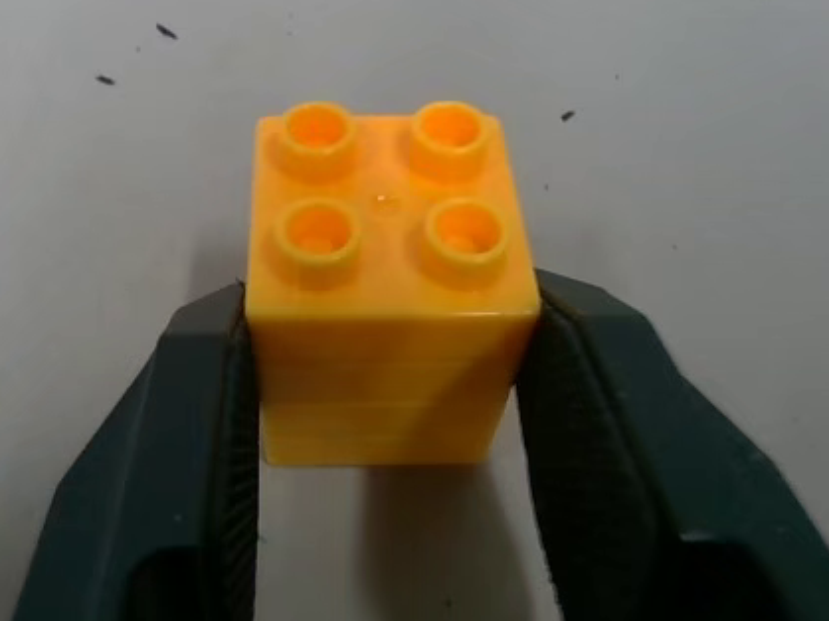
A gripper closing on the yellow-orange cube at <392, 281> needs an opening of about 3.1 centimetres.
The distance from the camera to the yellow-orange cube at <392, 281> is 8.5 centimetres.
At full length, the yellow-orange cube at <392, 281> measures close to 4.5 centimetres.
